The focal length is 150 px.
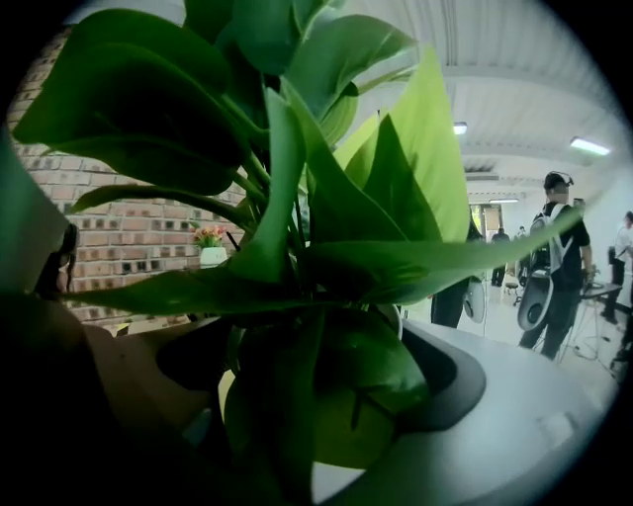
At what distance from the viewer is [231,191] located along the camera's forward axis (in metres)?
0.80

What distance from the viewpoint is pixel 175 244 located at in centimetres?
56.2

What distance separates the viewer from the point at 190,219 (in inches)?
24.39

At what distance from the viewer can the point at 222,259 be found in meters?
0.66

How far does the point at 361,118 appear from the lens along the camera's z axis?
1686mm

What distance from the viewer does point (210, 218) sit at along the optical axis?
0.71 m

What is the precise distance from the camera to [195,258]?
644mm
